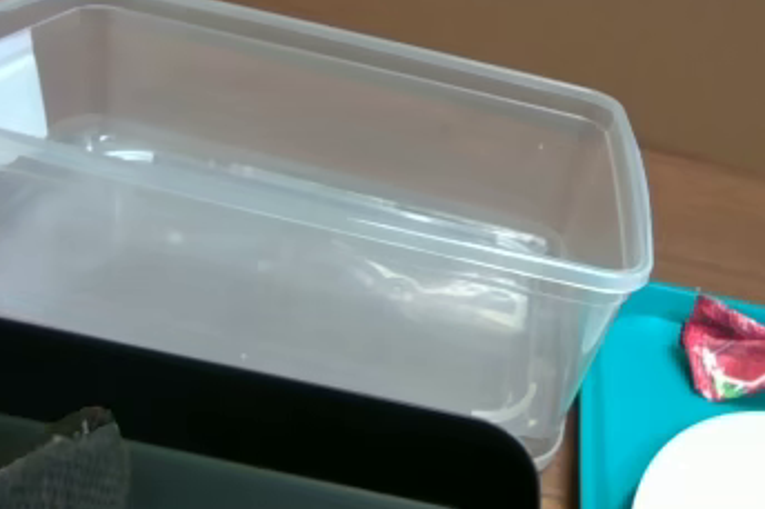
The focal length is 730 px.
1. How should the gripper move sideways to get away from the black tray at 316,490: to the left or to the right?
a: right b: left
a
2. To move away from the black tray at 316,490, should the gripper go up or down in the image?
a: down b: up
b
